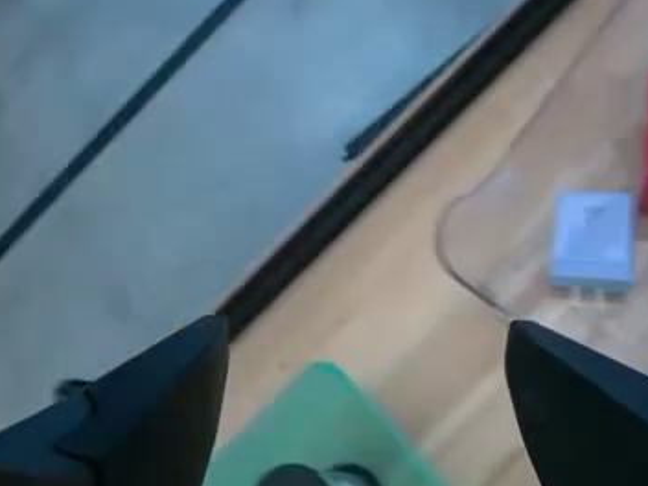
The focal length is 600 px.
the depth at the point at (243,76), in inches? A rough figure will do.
Roughly 67 in.
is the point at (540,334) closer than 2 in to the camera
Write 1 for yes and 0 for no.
0
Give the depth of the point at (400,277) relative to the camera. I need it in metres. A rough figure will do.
It's about 0.42 m away.
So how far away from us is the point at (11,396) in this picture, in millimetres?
Approximately 1601 mm.
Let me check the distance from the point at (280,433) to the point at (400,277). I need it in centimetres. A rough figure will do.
Estimated: 13 cm.
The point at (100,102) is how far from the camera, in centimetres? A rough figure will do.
187 cm.
